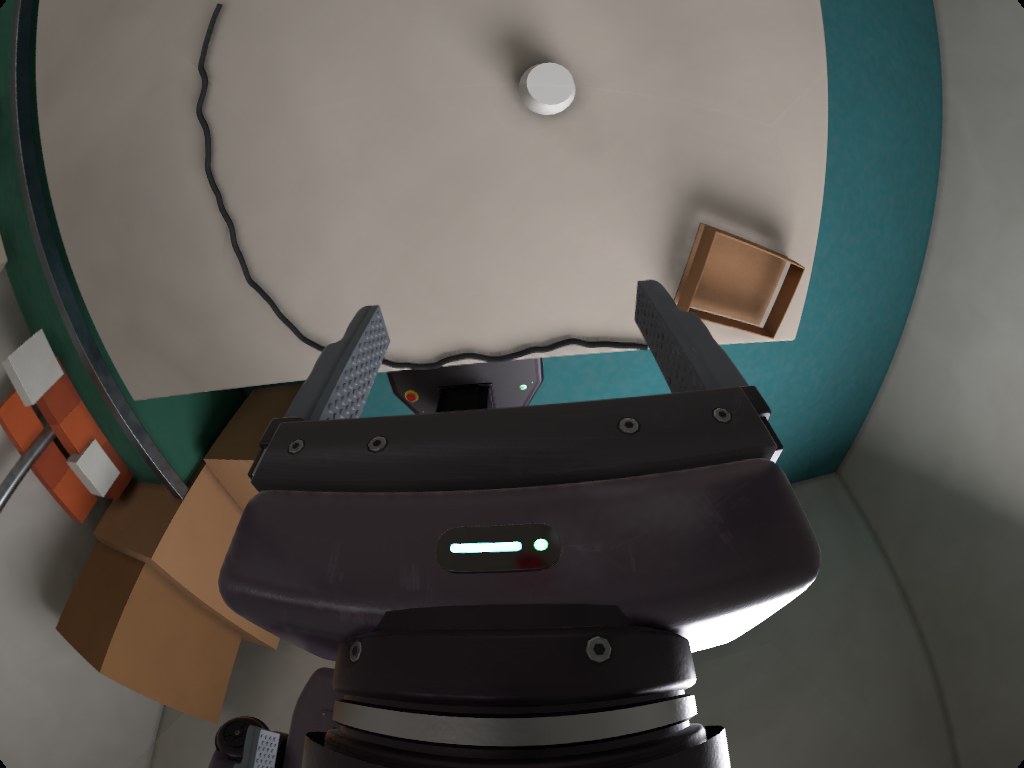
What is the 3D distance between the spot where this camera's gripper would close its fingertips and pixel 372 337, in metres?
0.058

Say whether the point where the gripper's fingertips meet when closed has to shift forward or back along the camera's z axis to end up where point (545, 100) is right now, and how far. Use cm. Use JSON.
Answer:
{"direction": "forward", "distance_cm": 17.8}

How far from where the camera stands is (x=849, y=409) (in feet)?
5.402

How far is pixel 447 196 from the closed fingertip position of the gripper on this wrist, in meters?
0.372

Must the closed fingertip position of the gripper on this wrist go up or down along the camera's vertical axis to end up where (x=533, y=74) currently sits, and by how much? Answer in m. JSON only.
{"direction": "up", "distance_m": 0.304}

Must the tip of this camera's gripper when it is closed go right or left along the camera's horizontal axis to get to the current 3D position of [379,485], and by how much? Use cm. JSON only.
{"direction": "left", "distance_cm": 2.3}

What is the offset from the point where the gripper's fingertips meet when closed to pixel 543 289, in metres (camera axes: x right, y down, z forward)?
(0.046, -0.103, 0.372)

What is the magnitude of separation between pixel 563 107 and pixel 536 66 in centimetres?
6.7

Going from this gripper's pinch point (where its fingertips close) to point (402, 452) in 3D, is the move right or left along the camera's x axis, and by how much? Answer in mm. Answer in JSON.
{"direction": "left", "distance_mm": 20}

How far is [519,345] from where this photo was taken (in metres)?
0.588

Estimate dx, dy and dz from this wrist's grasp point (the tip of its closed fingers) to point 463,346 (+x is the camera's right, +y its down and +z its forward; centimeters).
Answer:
(-7.4, -2.6, 42.8)

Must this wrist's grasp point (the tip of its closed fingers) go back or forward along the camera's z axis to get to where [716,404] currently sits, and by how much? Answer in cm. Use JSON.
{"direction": "back", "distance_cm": 8.7}

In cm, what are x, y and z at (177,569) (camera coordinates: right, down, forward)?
(-127.0, 70.4, 93.4)

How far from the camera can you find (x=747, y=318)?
54.7 cm

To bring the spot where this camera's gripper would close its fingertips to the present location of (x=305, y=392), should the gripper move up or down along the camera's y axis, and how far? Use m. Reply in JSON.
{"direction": "down", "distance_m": 0.035}

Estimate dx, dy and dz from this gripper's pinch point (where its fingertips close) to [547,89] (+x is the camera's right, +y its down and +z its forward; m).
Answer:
(0.040, -0.290, 0.170)

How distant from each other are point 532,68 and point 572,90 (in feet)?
0.206

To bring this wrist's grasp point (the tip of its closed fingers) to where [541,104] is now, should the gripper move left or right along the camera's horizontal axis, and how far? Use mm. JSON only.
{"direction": "right", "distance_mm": 35}

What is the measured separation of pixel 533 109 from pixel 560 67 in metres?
0.068

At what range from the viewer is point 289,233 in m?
0.470
